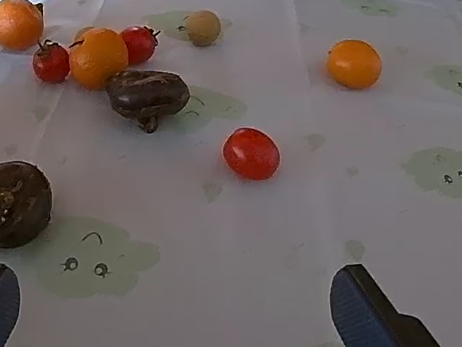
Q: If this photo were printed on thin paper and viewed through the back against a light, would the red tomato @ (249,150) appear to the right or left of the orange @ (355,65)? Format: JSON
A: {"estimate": "right"}
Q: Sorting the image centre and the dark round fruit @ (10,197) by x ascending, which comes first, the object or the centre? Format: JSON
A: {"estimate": "the object"}
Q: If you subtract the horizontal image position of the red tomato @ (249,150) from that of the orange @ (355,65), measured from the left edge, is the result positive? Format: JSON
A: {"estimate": "yes"}
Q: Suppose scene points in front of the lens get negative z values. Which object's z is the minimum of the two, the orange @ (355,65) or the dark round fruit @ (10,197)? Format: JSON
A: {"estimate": "the orange"}
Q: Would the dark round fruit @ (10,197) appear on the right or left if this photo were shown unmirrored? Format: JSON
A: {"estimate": "left"}
